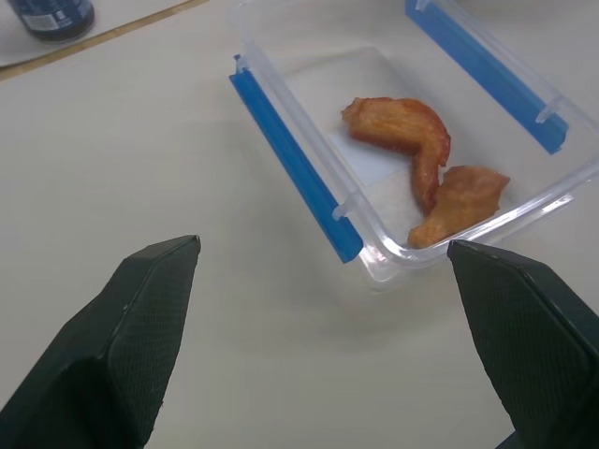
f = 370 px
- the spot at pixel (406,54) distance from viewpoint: 10.8 inches
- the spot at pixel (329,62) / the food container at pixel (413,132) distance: 3.7 inches
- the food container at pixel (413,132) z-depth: 9.2 inches
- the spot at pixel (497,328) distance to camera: 3.0 inches
